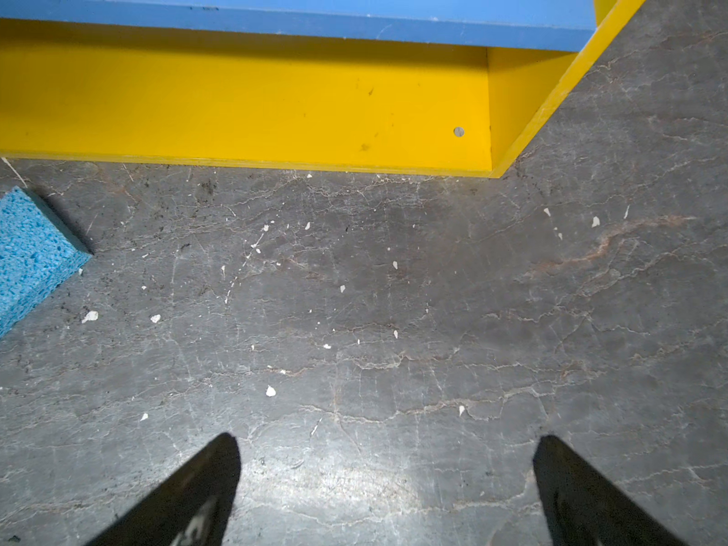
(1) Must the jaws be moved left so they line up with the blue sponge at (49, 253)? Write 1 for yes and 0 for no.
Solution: 1
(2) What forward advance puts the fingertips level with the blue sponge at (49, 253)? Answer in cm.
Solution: 15.8 cm
